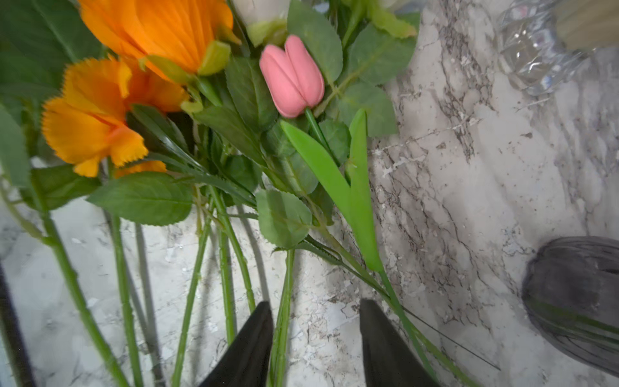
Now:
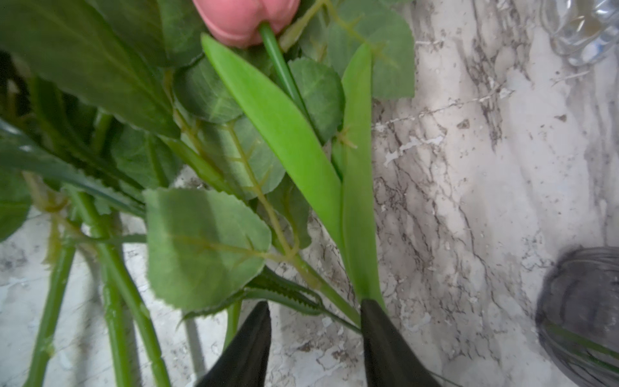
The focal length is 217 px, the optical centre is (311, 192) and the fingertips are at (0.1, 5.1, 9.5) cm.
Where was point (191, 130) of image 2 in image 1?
[268, 161]
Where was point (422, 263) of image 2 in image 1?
[415, 245]
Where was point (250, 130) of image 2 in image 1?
[298, 160]
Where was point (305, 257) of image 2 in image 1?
[331, 232]
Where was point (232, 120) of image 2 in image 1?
[289, 155]
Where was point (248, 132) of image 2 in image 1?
[297, 161]
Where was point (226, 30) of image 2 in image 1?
[288, 113]
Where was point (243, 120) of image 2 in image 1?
[295, 155]
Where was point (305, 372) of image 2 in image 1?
[333, 317]
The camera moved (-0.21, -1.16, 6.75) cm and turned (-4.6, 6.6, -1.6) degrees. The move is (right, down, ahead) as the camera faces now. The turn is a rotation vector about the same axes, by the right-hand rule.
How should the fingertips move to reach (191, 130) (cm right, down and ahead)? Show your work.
In image 1: (268, 161)
Lens distortion: small
Without the rotation = (268, 161) rotated by (4.6, -6.6, 1.6) degrees = (242, 140)
Shift in x = 242 - 191 = 51 px
Pixels from centre = 242 - 311 = -69 px
Depth = (focal length × move right - pixels from centre × move ahead) / shift = (217 × (-0.21) - (-69) × 6.75) / 51 = (-45.57 - (-465.75)) / 51 = 420.18 / 51 = 8.2 cm
Right of the camera ≈ -4.5 cm
Down from the camera ≈ -2.2 cm
Offset = (right, down, depth) - fingertips = (-4.5, -2.2, 8.2) - (0.1, 5.1, 9.5) = (-4.6, -7.3, -1.3) cm
Between the fingers? no
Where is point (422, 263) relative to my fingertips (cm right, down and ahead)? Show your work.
In image 1: (415, 245)
Lens distortion: small
Without the rotation = (415, 245) rotated by (4.6, -6.6, 1.6) degrees = (383, 227)
Shift in x = 383 - 422 = -39 px
Pixels from centre = 383 - 311 = 72 px
Depth = (focal length × move right - pixels from centre × move ahead) / shift = (217 × (-0.21) - 72 × 6.75) / (-39) = (-45.57 - 486) / (-39) = -531.57 / (-39) = 13.6 cm
Right of the camera ≈ 7.0 cm
Down from the camera ≈ 4.2 cm
Offset = (right, down, depth) - fingertips = (7.0, 4.2, 13.6) - (0.1, 5.1, 9.5) = (6.9, -0.9, 4.1) cm
Between the fingers? no
